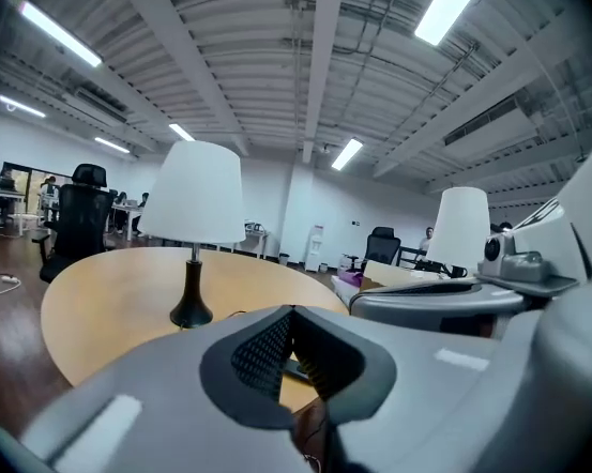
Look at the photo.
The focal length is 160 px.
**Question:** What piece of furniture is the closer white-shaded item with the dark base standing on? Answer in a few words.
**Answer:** a round wooden table

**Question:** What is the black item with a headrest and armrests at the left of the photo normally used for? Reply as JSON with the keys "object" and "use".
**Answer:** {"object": "office chair", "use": "sitting on, usually at a desk"}

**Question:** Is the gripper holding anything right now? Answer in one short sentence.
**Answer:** No, the gripper does not appear to be holding anything.

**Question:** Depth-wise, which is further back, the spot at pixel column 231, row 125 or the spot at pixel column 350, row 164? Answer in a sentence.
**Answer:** Ranking the spot at pixel column 231, row 125 and the spot at pixel column 350, row 164 by depth, the farther comes out as the spot at pixel column 350, row 164.

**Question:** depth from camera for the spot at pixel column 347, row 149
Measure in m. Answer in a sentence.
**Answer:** Relative to the camera, the spot at pixel column 347, row 149 sits at a depth of 2.40 meters.

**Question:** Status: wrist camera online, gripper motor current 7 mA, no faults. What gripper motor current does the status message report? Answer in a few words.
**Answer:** 7 mA

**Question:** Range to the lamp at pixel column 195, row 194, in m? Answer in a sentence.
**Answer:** Seen from the camera, the lamp at pixel column 195, row 194 lies at a depth of 0.22 meters.

